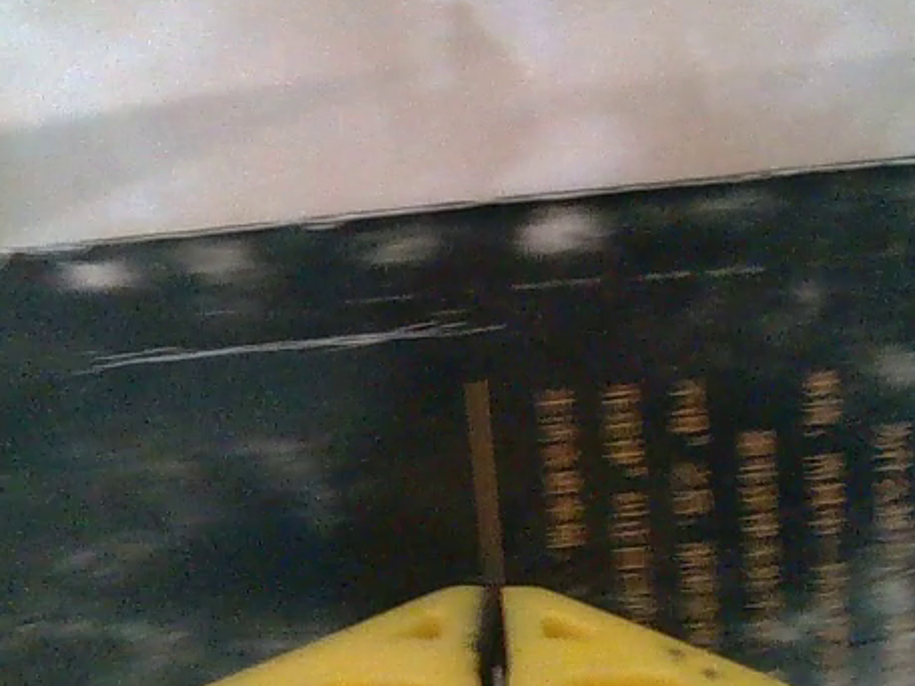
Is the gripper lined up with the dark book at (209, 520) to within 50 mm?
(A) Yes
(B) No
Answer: (A)
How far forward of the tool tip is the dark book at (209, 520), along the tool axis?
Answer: 8 mm
